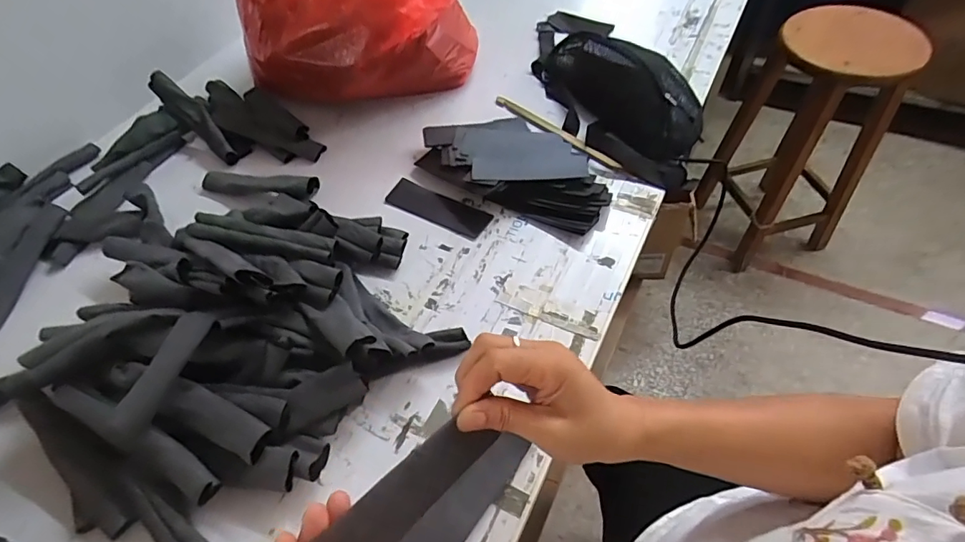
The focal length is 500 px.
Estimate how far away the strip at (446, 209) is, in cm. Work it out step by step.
Endpoints: (391, 190), (485, 229)
True size ≈ 13.7 cm
Apparent size = √((485 − 391)² + (229 − 190)²) = 102 px
Depth = focal length × true size ÷ apparent size = 500 × 13.7 ÷ 102 = 67.2 cm
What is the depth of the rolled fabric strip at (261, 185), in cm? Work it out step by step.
Endpoints: (202, 182), (318, 189)
True size ≈ 16.3 cm
Apparent size = √((318 − 202)² + (189 − 182)²) = 116 px
Depth = focal length × true size ÷ apparent size = 500 × 16.3 ÷ 116 = 70.3 cm
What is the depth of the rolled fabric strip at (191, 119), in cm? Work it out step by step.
Endpoints: (149, 77), (239, 157)
True size ≈ 18.5 cm
Apparent size = √((239 − 149)² + (157 − 77)²) = 120 px
Depth = focal length × true size ÷ apparent size = 500 × 18.5 ÷ 120 = 77.1 cm
